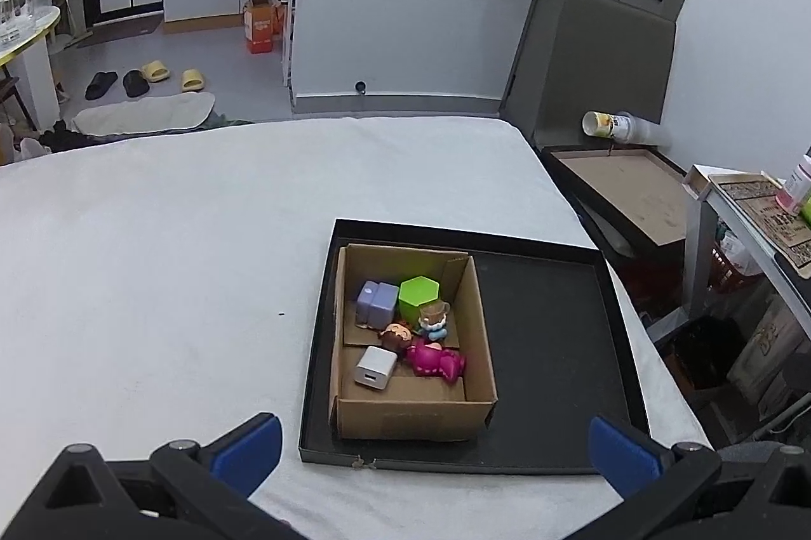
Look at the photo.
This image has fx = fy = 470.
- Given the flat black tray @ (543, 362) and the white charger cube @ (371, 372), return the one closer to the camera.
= white charger cube
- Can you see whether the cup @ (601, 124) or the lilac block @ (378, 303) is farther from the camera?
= cup
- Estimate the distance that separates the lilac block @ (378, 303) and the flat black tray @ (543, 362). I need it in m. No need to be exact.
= 0.21
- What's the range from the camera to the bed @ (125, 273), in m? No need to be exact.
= 0.54
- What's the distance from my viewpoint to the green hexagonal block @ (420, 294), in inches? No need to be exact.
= 20
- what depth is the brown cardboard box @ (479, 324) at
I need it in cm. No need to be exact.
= 48
